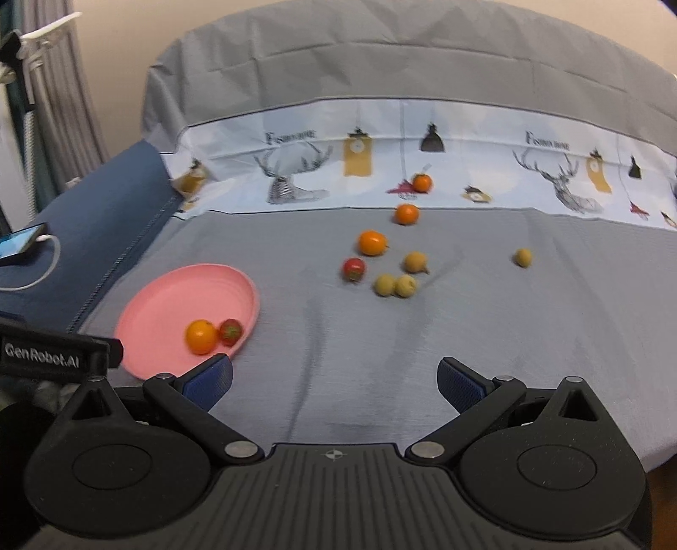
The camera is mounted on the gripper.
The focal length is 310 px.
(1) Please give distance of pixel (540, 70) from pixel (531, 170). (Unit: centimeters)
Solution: About 25.9 centimeters.
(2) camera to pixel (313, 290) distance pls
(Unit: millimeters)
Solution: About 410 millimeters.
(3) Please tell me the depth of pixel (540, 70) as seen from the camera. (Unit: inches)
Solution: About 19.5 inches.
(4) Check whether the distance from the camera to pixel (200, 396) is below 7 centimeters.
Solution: No.
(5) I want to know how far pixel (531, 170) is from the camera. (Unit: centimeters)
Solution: About 59.7 centimeters.
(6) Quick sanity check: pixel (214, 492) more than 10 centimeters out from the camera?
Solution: No.
